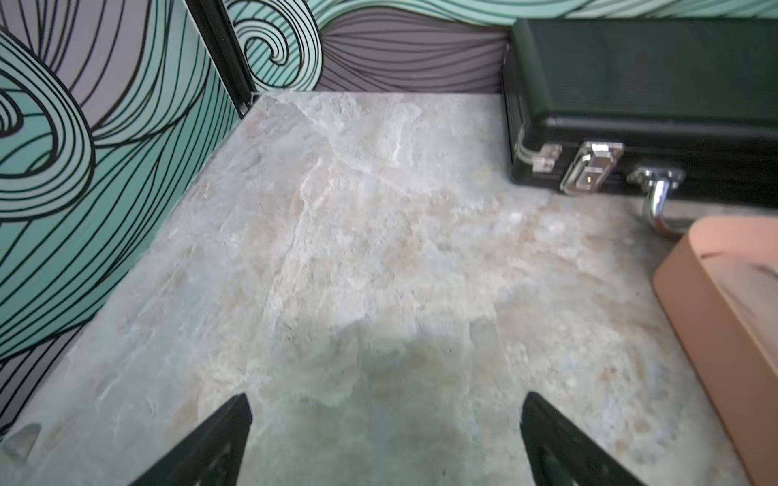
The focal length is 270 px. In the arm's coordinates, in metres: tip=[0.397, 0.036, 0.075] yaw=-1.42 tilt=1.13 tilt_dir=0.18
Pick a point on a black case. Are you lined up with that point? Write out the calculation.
Black case: pixel (632, 75)
Where the gripper would land if lowered straight down: (393, 429)
Error right in the image ≈ 0.204 m
Error up in the image ≈ 0.224 m
Image right, in the arm's axes = (cos(yaw), sin(yaw)) = (cos(-1.42), sin(-1.42)) = (0.150, -0.989)
Image up, in the arm's axes = (-sin(yaw), cos(yaw)) = (0.989, 0.150)
Move = error right × image right + error up × image up = 0.204 × (0.150, -0.989) + 0.224 × (0.989, 0.150) = (0.252, -0.168) m
Goal = tip + move = (0.397, 0.036) + (0.252, -0.168) = (0.649, -0.132) m
Length of the move = √(0.252² + (-0.168)²) = 0.303 m
Lined up (within 0.02 m)? 0.303 ≥ 0.02, so no
